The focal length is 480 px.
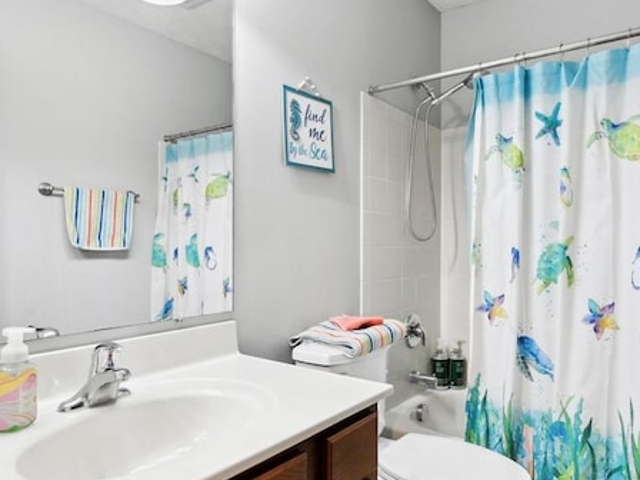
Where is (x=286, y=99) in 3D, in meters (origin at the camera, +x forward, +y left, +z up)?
(1.54, 0.11, 0.45)

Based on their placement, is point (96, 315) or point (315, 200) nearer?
point (96, 315)

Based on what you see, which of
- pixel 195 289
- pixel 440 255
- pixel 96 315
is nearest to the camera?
pixel 96 315

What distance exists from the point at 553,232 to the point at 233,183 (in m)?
1.15

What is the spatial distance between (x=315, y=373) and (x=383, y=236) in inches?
39.9

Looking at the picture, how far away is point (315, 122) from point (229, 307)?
0.71 metres

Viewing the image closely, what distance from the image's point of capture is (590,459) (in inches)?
63.5

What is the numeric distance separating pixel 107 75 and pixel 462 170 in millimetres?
1811

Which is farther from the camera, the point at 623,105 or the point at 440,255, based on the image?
the point at 440,255

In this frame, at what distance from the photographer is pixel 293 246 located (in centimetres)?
159

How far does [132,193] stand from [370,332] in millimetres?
786

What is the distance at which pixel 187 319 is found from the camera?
1.24 m

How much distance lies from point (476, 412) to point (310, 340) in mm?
809

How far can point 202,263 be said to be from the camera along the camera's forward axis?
1281mm

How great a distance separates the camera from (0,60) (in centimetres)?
92

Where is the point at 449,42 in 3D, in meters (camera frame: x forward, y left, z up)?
(2.56, -0.70, 1.07)

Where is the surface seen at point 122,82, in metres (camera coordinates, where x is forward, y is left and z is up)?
(1.12, 0.46, 0.37)

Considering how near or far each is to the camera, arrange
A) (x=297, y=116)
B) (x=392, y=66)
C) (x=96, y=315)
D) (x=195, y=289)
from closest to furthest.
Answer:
(x=96, y=315) < (x=195, y=289) < (x=297, y=116) < (x=392, y=66)

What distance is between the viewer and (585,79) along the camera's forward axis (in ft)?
5.47

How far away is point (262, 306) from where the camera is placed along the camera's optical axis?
1466mm

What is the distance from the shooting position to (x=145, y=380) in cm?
111

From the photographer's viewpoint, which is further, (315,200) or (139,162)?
(315,200)

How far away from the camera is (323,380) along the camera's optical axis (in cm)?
107
